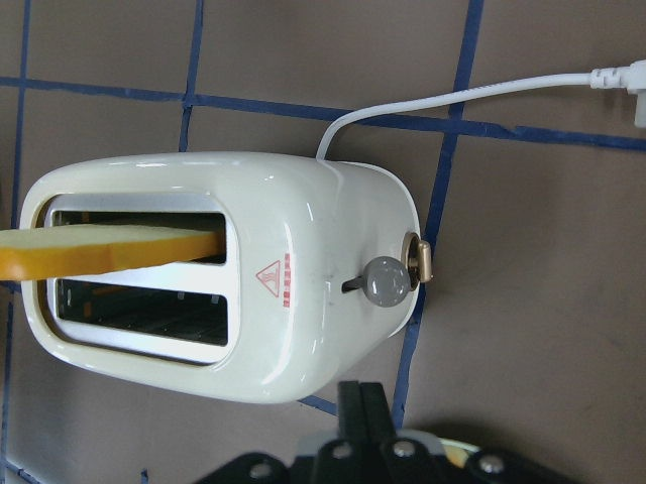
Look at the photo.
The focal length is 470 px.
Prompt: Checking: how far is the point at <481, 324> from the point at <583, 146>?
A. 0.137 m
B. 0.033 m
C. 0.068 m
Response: A.

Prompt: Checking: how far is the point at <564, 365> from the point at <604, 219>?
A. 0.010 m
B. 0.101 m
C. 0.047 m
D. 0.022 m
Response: B.

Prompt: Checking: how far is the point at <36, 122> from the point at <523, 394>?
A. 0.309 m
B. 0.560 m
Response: B.

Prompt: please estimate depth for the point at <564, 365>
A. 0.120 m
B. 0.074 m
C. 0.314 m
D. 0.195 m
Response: C.

